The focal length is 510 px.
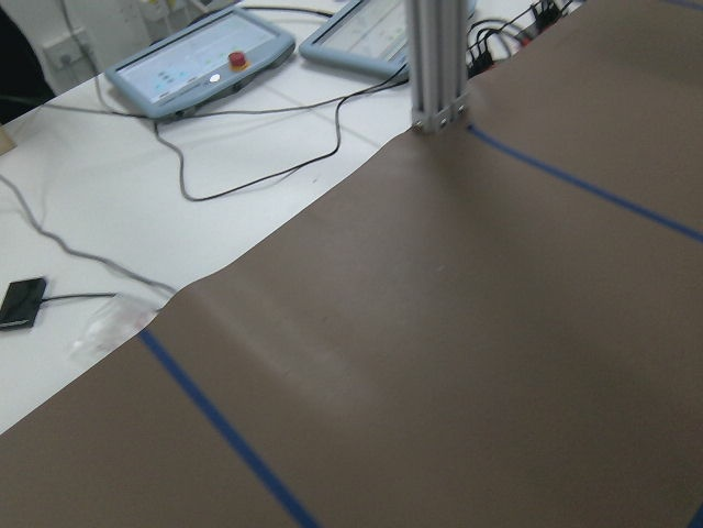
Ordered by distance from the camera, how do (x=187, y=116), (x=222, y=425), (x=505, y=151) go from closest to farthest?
1. (x=222, y=425)
2. (x=505, y=151)
3. (x=187, y=116)

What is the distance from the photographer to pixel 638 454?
0.334 meters

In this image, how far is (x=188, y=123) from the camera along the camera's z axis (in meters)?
0.769

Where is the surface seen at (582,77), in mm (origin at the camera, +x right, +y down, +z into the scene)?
(266, -217, 585)

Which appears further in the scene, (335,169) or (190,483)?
(335,169)

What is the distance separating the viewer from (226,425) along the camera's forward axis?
38.3cm

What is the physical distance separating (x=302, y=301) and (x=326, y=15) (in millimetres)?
677

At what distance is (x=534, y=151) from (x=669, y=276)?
181 millimetres

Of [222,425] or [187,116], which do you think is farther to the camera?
[187,116]

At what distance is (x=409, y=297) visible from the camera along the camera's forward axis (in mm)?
432

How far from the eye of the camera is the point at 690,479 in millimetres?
322

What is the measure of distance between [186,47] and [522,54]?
565 mm

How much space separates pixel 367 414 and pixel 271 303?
0.433ft

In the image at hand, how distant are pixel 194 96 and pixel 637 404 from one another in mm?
706

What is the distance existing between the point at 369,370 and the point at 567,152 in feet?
1.005

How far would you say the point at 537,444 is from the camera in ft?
1.136

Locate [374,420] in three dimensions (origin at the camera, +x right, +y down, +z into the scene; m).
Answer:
(0.016, 0.112, 0.371)

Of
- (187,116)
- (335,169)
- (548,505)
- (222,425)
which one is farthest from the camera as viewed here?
(187,116)

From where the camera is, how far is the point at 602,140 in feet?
1.705

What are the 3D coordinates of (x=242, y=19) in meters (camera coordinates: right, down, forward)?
(-0.196, -0.443, 0.915)

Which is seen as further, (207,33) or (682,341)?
(207,33)

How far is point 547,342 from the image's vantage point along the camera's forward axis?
0.391 metres

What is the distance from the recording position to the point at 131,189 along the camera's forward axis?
26.83 inches
